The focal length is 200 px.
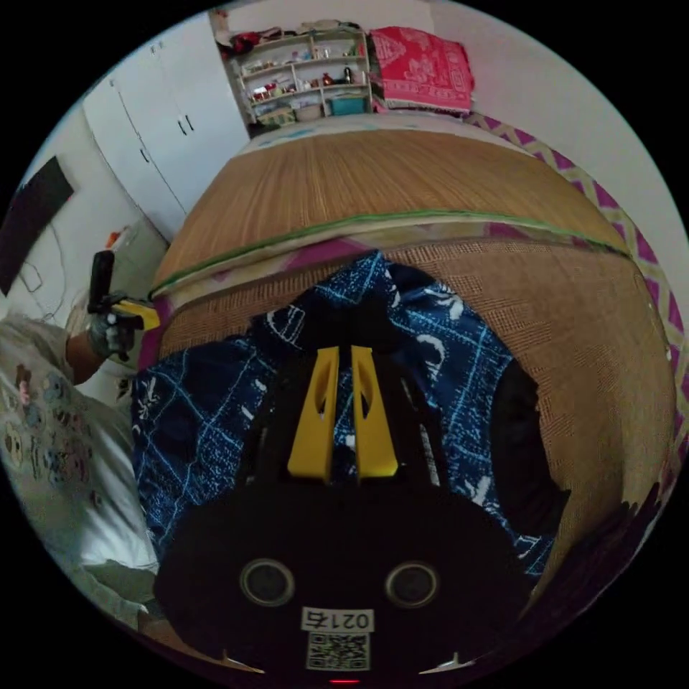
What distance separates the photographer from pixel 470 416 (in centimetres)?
21.0

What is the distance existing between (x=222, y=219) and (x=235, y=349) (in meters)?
0.442

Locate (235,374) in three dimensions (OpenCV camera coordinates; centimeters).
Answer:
(-14.5, 3.3, 26.1)

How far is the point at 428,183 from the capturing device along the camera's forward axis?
0.401 meters

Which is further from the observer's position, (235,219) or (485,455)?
(235,219)

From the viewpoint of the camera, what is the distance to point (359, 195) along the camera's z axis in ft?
1.298

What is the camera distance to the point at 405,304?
26.6 centimetres

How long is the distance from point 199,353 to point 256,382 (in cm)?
11.5

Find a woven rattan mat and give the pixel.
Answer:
[596, 323]

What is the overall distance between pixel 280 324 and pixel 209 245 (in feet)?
1.164

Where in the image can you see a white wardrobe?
(158, 143)

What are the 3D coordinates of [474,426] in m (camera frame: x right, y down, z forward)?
(0.162, 0.092, 0.204)

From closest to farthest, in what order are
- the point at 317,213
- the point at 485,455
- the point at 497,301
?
the point at 485,455
the point at 497,301
the point at 317,213

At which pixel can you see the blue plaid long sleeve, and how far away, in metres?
(208,409), 0.247 metres

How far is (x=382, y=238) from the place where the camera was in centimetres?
34.6

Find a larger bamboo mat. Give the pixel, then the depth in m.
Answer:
(359, 179), 0.433 m

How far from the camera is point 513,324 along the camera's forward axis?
0.816 ft

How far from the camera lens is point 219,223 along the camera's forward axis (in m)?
0.436

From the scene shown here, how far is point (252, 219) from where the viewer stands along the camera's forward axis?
1.351ft

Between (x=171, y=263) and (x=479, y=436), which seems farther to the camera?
(x=171, y=263)

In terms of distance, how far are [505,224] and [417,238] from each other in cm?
27.0
